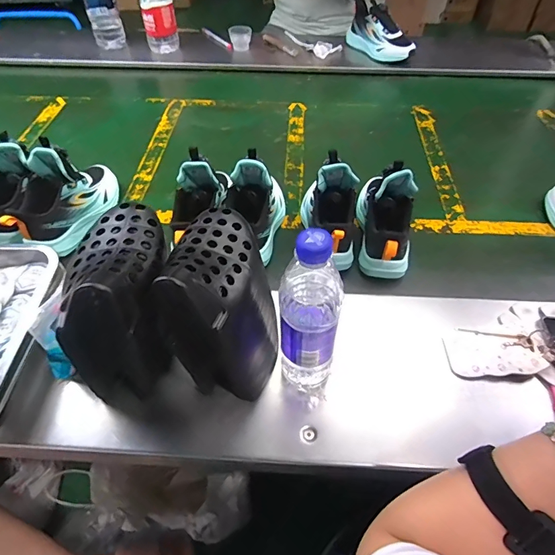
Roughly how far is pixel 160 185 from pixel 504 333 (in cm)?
64.2

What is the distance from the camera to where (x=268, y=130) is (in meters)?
0.908

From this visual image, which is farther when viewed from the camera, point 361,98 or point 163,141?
point 361,98

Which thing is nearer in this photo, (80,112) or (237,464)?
(237,464)

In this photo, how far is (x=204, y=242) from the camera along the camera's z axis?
40.7cm

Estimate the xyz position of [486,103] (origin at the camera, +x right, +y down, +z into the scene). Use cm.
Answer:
(52.3, -43.7, 100.1)

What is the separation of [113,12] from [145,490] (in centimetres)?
120.3

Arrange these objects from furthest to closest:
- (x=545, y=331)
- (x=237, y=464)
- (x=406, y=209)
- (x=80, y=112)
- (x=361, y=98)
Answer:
1. (x=361, y=98)
2. (x=80, y=112)
3. (x=406, y=209)
4. (x=545, y=331)
5. (x=237, y=464)

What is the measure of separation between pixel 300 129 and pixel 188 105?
28.2 centimetres

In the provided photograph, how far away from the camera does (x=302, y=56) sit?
3.670ft

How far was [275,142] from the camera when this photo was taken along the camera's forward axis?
877 millimetres

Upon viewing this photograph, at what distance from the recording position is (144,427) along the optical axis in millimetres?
471

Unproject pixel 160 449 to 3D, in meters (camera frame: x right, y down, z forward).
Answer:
(-0.133, 0.196, 0.455)

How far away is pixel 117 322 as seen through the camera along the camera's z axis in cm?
33.9

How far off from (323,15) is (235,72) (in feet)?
1.505

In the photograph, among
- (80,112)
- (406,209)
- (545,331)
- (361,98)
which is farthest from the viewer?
(361,98)

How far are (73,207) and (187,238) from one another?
339 millimetres

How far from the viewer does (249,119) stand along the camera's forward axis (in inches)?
36.83

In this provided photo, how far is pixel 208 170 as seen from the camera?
0.604 m

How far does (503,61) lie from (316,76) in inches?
20.44

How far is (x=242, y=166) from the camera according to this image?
60.5cm

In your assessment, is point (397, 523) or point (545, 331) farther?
point (545, 331)

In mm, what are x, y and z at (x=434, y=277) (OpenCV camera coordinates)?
(247, -1, 630)
